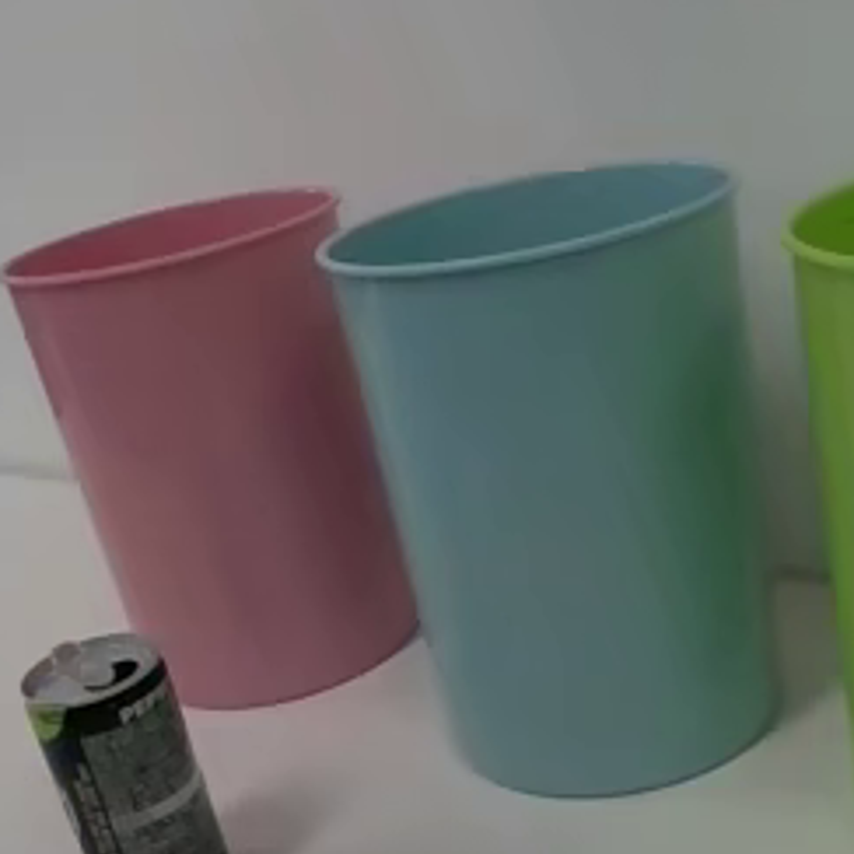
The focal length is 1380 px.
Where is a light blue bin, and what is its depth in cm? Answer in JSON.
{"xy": [565, 428], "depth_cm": 48.4}
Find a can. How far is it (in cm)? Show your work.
Location: (117, 747)
Opposite edges: (63, 800), (195, 756)
Size in the image = sqrt((195 - 63)^2 + (800 - 756)^2) = 139 px
Physical size: about 5.0 cm
Distance from the camera = focal length * physical size / size in the image = 1380 * 5.0 / 139 = 49.6 cm
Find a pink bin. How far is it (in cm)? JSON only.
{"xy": [215, 428], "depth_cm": 62.0}
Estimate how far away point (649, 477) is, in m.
0.499
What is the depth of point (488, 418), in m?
0.486
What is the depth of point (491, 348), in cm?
47.1
